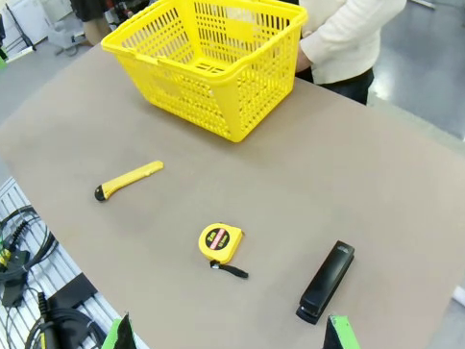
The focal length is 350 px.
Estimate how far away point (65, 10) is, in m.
3.360
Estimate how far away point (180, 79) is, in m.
0.553
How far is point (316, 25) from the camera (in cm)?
68.8
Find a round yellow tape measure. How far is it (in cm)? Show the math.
Pixel: (220, 238)
Opposite edges: (218, 223), (225, 269)
Apparent size = √((225 - 218)² + (269 - 223)²) = 47 px
Physical size ≈ 7.2 cm
Distance = focal length · physical size / apparent size = 350 · 7.2 / 47 = 53.6 cm
